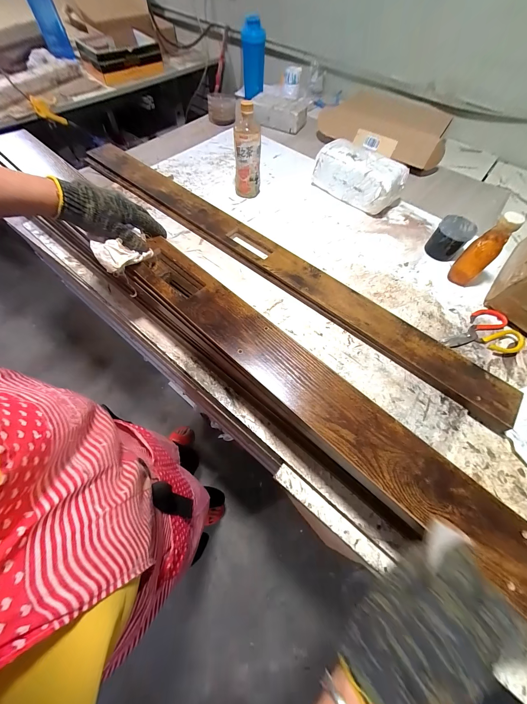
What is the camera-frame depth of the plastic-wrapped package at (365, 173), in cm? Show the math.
Edges: (315, 160), (400, 196)
Physical span parallel to the image plane ~ 27.0 cm
Apparent span = sqrt((400 - 315)**2 + (196 - 160)**2) = 92 px
Focal length ~ 250 px
Depth = focal length * physical span / apparent span = 250 * 27.0 / 92 = 73.4 cm
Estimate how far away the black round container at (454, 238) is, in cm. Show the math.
Edges: (467, 218), (430, 257)
Physical span parallel to the image plane ~ 14.0 cm
Apparent span = sqrt((467 - 430)**2 + (257 - 218)**2) = 54 px
Depth = focal length * physical span / apparent span = 250 * 14.0 / 54 = 64.8 cm
